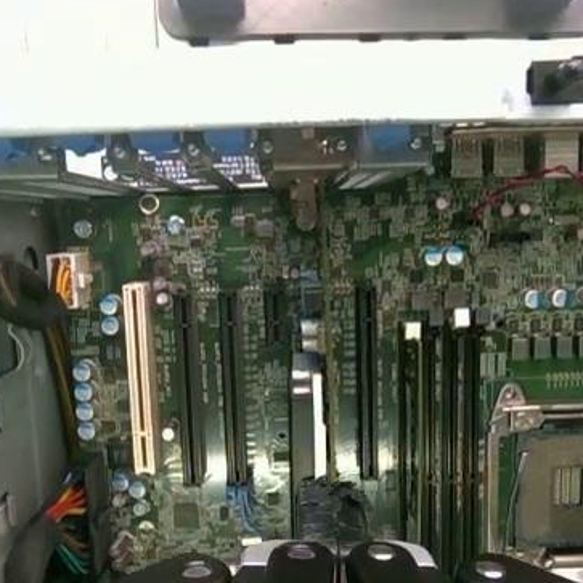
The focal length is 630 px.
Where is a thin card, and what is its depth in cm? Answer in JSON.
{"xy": [305, 399], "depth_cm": 22.5}
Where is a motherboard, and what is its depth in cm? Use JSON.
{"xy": [269, 236], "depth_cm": 28.5}
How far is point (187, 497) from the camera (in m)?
0.299
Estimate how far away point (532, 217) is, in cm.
28.5
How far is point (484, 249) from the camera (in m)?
0.287
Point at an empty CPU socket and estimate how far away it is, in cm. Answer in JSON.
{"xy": [575, 484], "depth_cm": 30.0}
